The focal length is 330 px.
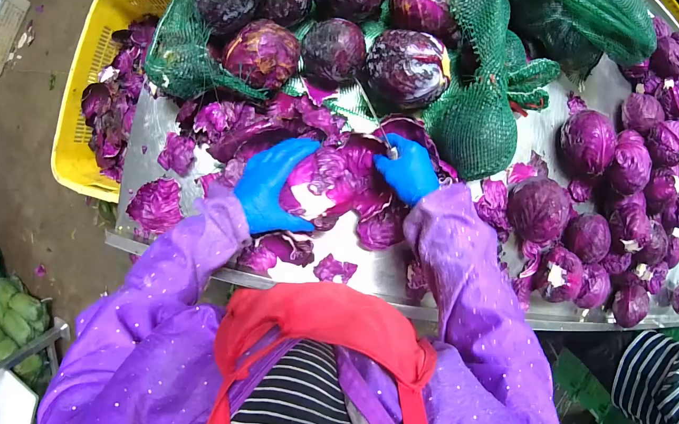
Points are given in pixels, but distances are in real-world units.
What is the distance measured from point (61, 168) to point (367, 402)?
3.060 feet

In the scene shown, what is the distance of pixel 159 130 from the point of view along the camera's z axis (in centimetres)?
47.5

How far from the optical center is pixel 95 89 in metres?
0.72

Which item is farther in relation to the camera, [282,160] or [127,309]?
[282,160]

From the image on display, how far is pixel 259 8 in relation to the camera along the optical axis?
414mm

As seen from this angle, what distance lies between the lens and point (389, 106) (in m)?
0.49

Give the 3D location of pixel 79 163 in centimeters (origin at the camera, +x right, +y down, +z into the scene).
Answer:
(-79.3, -14.2, 75.1)

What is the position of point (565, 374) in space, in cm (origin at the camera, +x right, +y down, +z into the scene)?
(129.8, 93.8, 135.6)

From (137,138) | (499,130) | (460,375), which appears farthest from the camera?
(137,138)

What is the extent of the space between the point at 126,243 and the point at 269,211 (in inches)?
10.63

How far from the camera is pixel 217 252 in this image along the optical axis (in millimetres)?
358

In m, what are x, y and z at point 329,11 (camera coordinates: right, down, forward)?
(-0.015, -0.313, 0.440)

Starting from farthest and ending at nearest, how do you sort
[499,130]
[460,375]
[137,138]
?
[137,138]
[499,130]
[460,375]

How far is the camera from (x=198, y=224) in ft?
1.15

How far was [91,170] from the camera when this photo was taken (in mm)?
752

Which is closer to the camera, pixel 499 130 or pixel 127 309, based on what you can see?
pixel 127 309

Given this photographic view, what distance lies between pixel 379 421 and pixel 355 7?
0.51 meters

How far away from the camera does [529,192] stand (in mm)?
466

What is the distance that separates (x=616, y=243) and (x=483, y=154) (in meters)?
0.36

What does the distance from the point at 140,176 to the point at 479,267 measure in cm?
53.2

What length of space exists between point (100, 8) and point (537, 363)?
117.6 cm

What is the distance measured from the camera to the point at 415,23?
0.42m
